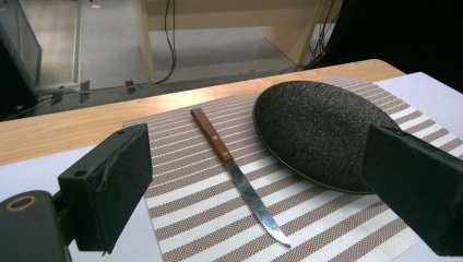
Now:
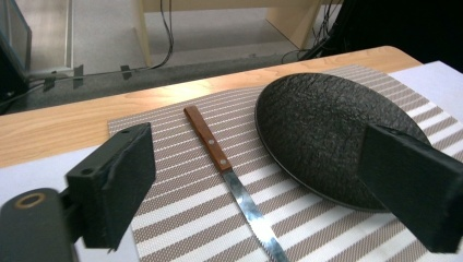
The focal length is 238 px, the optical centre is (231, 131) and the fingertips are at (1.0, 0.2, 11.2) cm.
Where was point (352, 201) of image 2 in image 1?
[338, 185]
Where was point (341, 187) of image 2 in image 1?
[328, 174]
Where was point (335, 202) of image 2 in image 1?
[328, 187]
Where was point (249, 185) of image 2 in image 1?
[248, 173]
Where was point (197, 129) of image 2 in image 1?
[202, 127]
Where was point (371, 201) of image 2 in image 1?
[355, 185]
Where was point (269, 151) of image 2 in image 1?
[266, 145]
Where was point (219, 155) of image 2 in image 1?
[222, 149]
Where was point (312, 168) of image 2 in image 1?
[303, 159]
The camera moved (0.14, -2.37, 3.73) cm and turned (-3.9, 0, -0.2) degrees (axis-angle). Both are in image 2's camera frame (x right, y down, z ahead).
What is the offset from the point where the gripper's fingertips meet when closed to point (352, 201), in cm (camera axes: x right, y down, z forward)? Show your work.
In image 1: (338, 185)
Lens distortion: small
With the camera's turn undone = (338, 185) rotated by (3.9, 0, 0.2) degrees = (336, 169)
Disparity in y = 169 - 201 = -32 px
Pixels from centre = 169 - 131 = 38 px
Depth = (focal length * move down - pixels from centre * move ahead) / disparity = (238 * (-2.37) - 38 * 3.73) / (-32) = (-564.06 - 141.74) / (-32) = -705.8 / (-32) = 22.1 cm
Right of the camera = (x - centre x) * depth / focal length = (352 - 231) * 22.1 / 238 = 11.2 cm
Down from the camera = (y - centre y) * depth / focal length = (201 - 131) * 22.1 / 238 = 6.5 cm
From the fingertips = (right, down, depth) - fingertips = (11.2, 6.5, 22.1) - (1.0, 0.2, 11.2) = (10.2, 6.3, 10.9) cm
Between the fingers? no
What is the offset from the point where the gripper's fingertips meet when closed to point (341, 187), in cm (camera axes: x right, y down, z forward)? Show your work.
In image 1: (328, 174)
Lens distortion: small
With the camera's turn undone = (328, 174) rotated by (3.9, 0, 0.2) degrees = (327, 158)
Disparity in y = 158 - 187 = -29 px
Pixels from centre = 158 - 131 = 27 px
Depth = (focal length * move down - pixels from centre * move ahead) / disparity = (238 * (-2.37) - 27 * 3.73) / (-29) = (-564.06 - 100.71) / (-29) = -664.77 / (-29) = 22.9 cm
Right of the camera = (x - centre x) * depth / focal length = (341 - 231) * 22.9 / 238 = 10.6 cm
Down from the camera = (y - centre y) * depth / focal length = (187 - 131) * 22.9 / 238 = 5.4 cm
From the fingertips = (right, down, depth) - fingertips = (10.6, 5.4, 22.9) - (1.0, 0.2, 11.2) = (9.6, 5.2, 11.7) cm
Between the fingers? no
